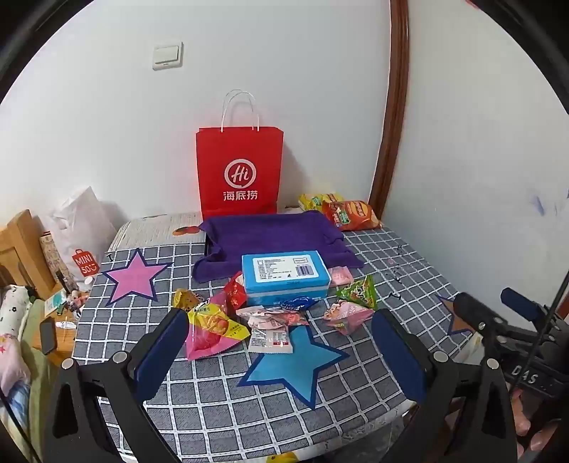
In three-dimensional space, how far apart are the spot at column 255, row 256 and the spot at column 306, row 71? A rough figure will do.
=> About 23 inches.
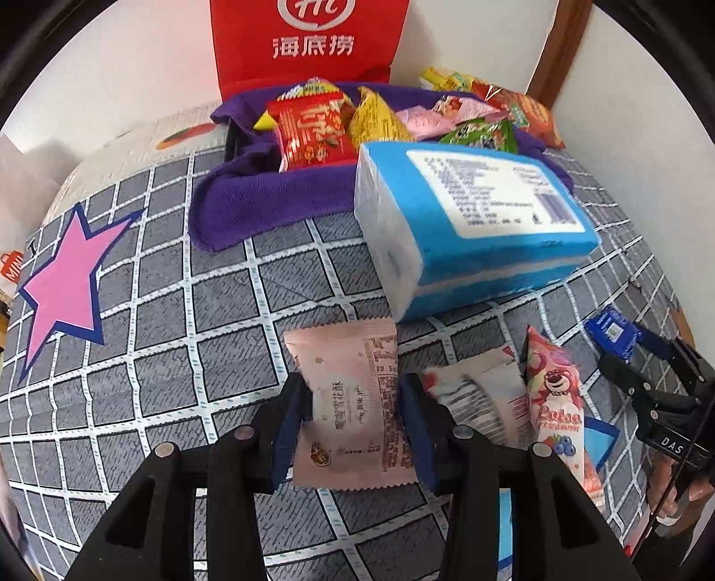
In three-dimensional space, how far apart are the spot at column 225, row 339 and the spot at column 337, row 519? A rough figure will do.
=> About 4 inches.
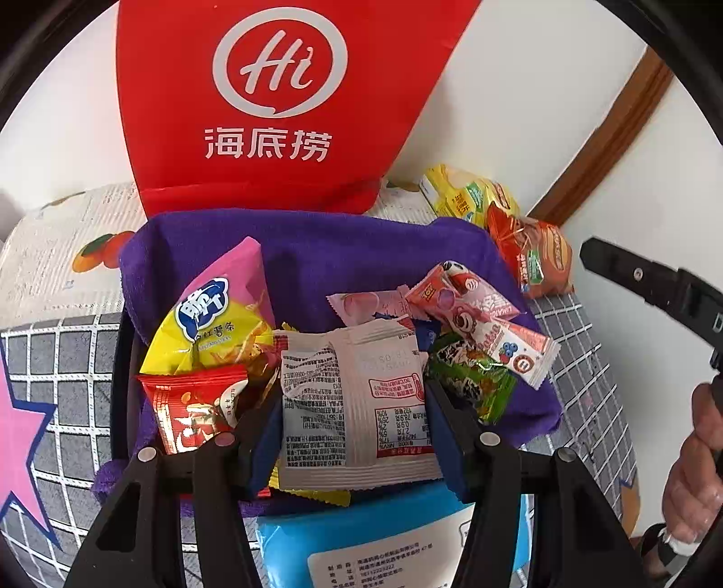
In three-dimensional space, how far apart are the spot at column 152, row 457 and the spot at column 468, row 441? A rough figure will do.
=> About 4 inches.
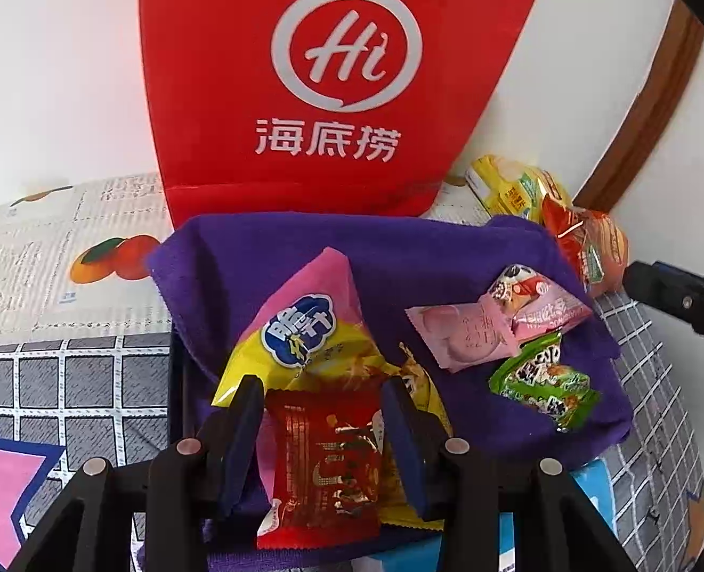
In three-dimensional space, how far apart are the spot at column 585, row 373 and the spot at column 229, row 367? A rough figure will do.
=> About 11 inches.
